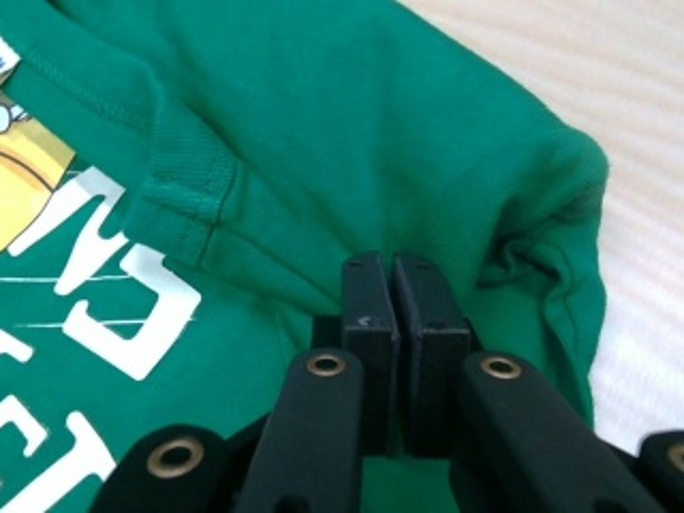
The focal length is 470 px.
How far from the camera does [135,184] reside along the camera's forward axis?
0.381 feet

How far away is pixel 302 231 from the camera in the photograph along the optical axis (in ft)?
0.368

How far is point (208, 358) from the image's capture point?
0.318 feet

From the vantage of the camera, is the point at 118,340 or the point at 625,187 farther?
the point at 625,187

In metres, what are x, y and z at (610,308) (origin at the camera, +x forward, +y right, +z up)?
(0.108, 0.062, -0.012)

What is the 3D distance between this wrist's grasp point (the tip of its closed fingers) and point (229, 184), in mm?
43

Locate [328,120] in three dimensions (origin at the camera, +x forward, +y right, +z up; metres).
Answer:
(0.119, -0.004, 0.035)

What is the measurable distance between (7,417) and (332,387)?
0.073 metres

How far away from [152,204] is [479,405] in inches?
3.38

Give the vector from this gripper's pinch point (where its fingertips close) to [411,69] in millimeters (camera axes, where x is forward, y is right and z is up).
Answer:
(8, 10, 55)

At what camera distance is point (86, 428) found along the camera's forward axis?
0.092m

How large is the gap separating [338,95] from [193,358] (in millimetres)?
75

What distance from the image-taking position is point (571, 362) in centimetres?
9.0

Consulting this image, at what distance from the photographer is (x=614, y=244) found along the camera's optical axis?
0.397 ft

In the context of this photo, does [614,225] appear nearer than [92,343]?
No

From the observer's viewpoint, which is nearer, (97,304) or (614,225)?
(97,304)

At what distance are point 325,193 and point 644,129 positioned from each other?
101mm

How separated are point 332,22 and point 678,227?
111 millimetres

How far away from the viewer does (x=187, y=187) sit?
0.113 m

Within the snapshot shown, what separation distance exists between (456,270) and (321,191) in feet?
0.125

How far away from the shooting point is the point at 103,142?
4.88 inches

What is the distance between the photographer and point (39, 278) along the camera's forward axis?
12.3cm

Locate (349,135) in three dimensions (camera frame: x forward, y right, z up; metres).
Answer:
(0.117, 0.002, 0.030)

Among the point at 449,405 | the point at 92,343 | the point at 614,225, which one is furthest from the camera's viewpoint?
the point at 614,225

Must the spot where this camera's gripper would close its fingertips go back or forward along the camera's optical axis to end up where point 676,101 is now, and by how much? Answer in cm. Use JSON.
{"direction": "forward", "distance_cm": 3.2}

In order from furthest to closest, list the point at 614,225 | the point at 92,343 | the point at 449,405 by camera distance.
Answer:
the point at 614,225 → the point at 92,343 → the point at 449,405

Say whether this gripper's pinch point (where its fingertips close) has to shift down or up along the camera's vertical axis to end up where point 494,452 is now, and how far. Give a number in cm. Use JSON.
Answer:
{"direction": "down", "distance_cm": 1.7}
